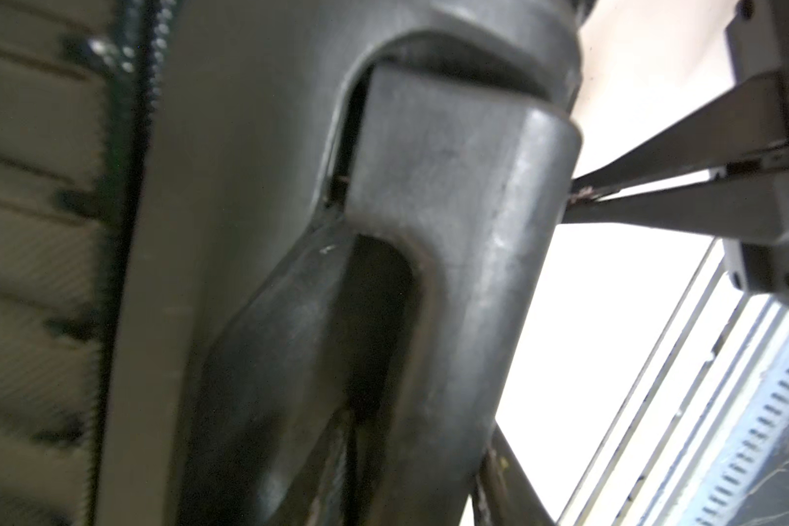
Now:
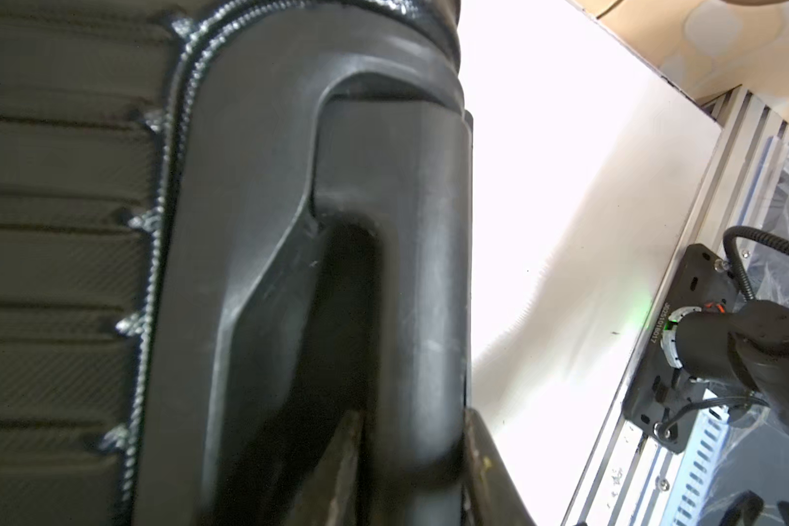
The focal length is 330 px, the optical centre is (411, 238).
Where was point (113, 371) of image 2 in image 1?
moved
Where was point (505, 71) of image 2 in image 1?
out of view
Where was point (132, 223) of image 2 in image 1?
moved
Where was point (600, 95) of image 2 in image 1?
out of view
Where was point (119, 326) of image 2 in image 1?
moved
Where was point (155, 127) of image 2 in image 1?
moved
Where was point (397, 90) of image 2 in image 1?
moved
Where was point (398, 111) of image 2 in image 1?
moved
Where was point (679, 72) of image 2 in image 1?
out of view
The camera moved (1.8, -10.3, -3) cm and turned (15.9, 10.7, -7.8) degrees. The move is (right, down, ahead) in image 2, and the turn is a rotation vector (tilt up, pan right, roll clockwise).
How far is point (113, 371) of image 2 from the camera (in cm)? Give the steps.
Same point in image 1: it moved, so can't triangulate
Depth by eye ≈ 6.1 cm
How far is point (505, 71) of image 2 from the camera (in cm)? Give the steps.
Same point in image 1: out of view, so can't triangulate
Depth by eye ≈ 35.7 cm
